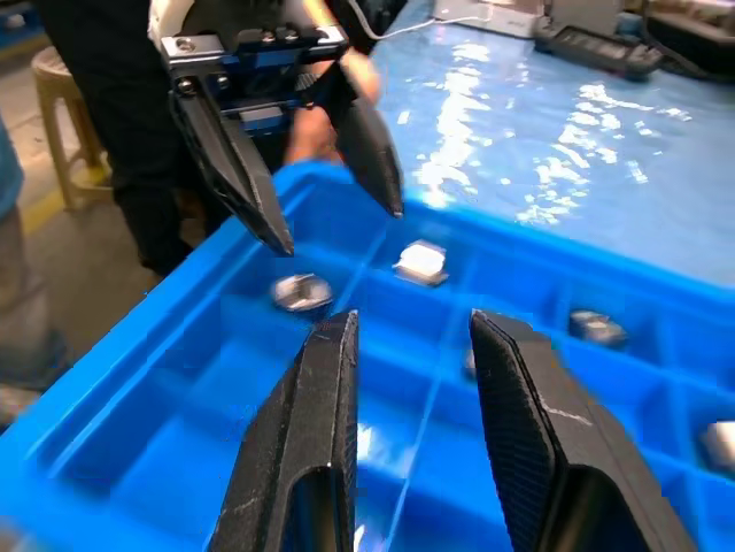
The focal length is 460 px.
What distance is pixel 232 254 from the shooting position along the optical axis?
0.213 m

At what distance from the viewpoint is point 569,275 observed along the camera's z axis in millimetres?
233

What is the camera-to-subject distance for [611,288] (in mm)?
230

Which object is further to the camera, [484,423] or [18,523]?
[18,523]

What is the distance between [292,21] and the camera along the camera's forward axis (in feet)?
0.589

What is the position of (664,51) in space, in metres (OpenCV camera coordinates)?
(0.489, -0.370, 0.723)

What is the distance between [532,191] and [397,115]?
0.163 metres

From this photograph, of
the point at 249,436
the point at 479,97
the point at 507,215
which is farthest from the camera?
the point at 479,97

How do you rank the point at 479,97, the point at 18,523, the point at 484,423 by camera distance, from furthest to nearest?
1. the point at 479,97
2. the point at 18,523
3. the point at 484,423

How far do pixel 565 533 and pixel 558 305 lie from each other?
19.0 cm

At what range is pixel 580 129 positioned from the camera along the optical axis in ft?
1.701

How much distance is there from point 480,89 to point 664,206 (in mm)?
266

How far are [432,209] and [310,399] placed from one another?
0.605 ft

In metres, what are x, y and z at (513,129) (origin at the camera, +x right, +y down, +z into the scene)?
(0.164, -0.163, 0.490)

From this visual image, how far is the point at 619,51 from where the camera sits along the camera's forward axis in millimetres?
680

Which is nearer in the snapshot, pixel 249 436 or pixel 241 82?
pixel 249 436

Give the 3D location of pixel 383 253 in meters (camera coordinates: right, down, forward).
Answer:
(0.011, -0.014, 0.256)

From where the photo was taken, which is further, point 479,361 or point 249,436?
point 479,361

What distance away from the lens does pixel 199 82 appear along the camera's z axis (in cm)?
17.1

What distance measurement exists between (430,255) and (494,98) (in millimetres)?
394

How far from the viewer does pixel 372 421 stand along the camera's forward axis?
0.627 ft

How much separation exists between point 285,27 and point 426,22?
657mm

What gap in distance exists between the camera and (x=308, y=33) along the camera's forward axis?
0.180 m
